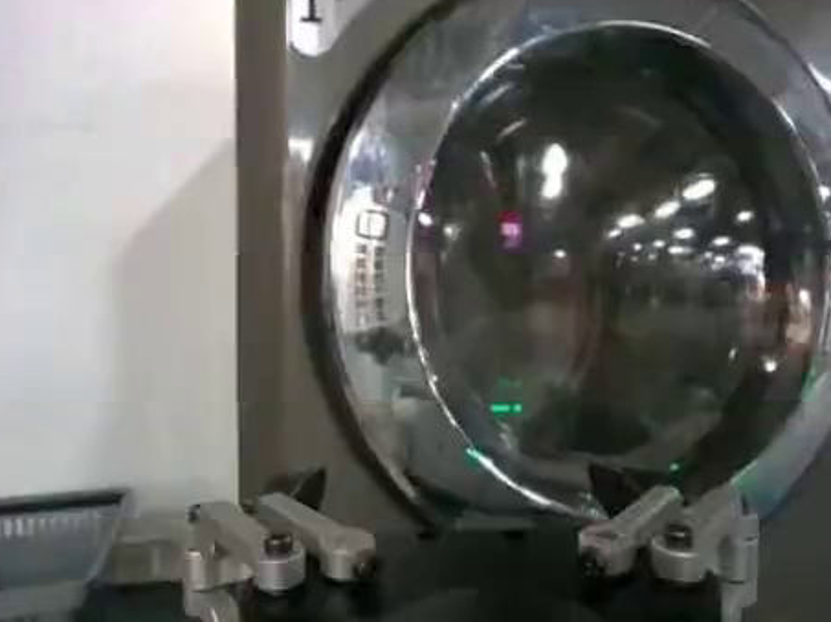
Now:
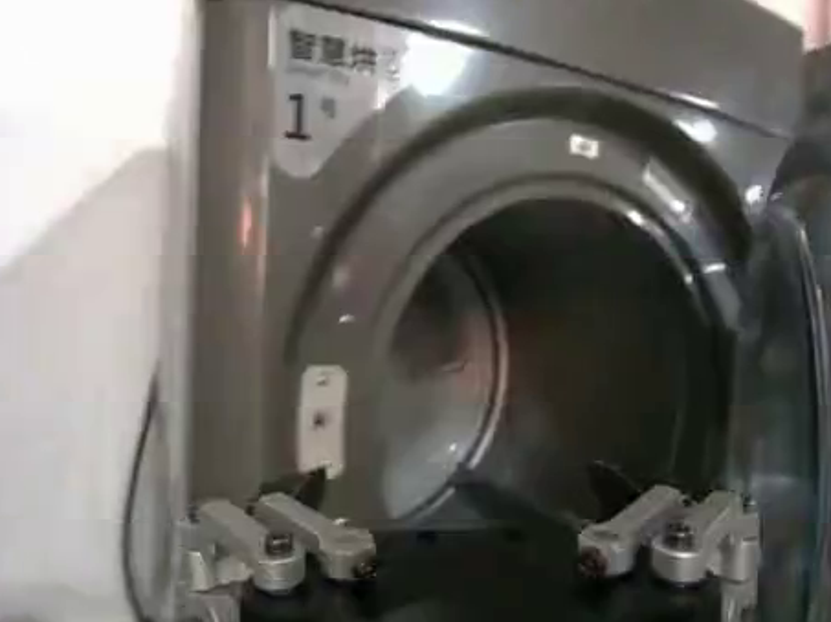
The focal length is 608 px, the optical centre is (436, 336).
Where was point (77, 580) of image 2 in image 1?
[216, 482]
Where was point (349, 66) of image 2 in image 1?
out of view
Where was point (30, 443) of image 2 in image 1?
[174, 364]
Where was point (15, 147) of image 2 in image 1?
[153, 115]
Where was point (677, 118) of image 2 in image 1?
out of view
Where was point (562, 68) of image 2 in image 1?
out of view
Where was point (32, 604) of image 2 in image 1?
[182, 498]
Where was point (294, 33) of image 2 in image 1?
out of view
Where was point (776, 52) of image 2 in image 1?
out of view
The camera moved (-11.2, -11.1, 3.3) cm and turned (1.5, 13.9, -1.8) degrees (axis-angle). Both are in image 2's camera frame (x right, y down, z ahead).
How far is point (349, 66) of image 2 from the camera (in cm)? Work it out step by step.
In image 1: out of view, so can't triangulate
Depth ≈ 44.5 cm
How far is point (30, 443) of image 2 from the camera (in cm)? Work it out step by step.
In image 1: (174, 364)
Lens distortion: small
With the camera's turn undone = (174, 364) rotated by (-1.5, -13.9, 1.8) degrees = (-27, 373)
Parallax in y = 373 - 443 = -70 px
Pixels from centre = 373 - 336 = 37 px
Depth = (focal length · move down - pixels from centre · move ahead) / parallax = (608 · (-11.1) - 37 · 3.3) / (-70) = (-6748.8 - 122.1) / (-70) = -6870.9 / (-70) = 98.2 cm
